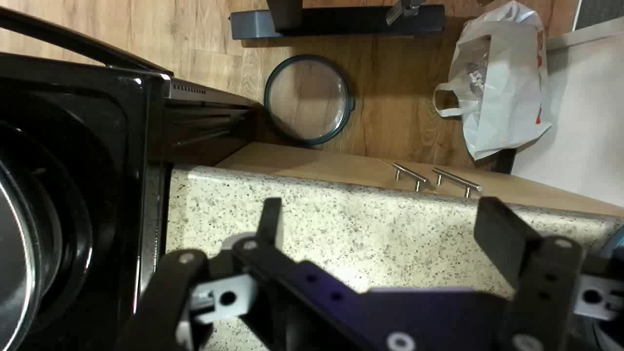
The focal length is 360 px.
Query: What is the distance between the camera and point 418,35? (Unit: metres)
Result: ~1.020 metres
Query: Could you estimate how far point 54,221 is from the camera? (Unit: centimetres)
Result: ~32.3 centimetres
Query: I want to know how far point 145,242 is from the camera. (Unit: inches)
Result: ~14.7 inches
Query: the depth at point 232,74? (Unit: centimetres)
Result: ~103.1 centimetres
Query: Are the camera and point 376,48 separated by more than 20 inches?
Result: Yes
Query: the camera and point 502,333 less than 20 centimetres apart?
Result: Yes
